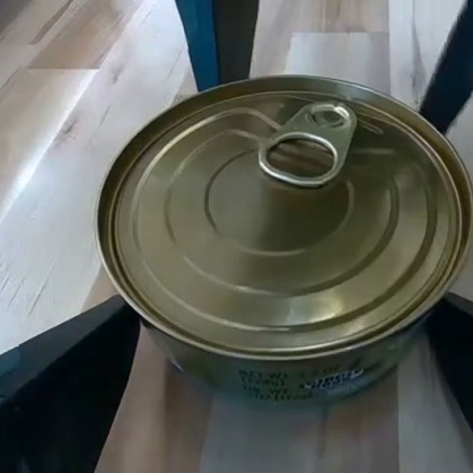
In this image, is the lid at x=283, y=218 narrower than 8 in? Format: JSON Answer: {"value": true}
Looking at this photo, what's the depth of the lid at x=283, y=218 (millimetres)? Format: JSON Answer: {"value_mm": 93}
